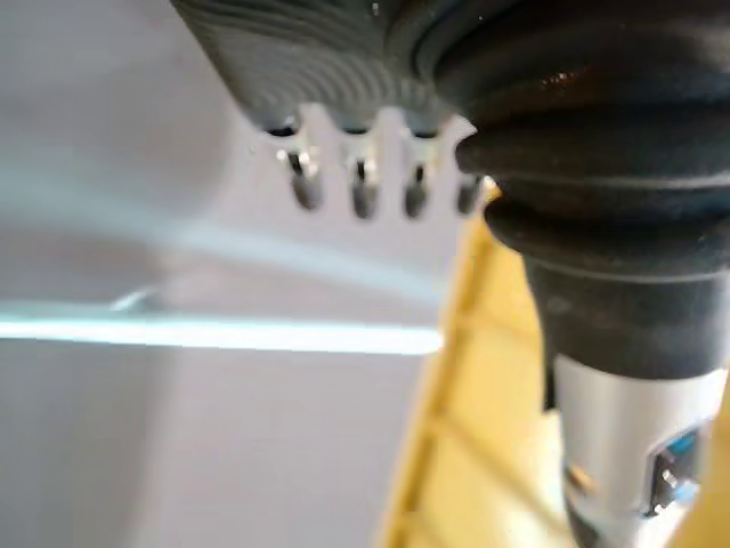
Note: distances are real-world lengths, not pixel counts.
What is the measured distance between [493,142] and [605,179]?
20mm

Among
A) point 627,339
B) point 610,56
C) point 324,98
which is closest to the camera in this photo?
point 610,56

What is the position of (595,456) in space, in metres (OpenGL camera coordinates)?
(0.056, -0.043, -0.086)

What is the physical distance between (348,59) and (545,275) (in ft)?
0.199

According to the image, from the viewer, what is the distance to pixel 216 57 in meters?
0.074

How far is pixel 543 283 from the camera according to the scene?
7.4cm

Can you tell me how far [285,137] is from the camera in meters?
0.166

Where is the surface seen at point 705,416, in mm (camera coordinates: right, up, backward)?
(68, -27, -70)

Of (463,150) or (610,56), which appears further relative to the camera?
(463,150)

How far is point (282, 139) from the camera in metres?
0.167

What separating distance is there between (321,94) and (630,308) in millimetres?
83

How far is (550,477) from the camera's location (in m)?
0.204

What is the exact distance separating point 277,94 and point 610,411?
0.109 m

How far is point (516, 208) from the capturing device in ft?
0.220

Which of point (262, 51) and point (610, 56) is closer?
point (610, 56)

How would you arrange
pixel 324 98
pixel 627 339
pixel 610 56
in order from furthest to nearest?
pixel 324 98 > pixel 627 339 > pixel 610 56

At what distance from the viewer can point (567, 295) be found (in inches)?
2.81

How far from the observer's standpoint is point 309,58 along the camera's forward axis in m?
0.071

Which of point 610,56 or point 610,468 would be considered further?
point 610,468

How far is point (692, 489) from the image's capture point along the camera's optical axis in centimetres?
9.8

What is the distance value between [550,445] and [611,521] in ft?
0.326

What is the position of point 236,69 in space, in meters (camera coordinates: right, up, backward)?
(-0.031, 0.048, -0.077)

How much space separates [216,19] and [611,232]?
108mm
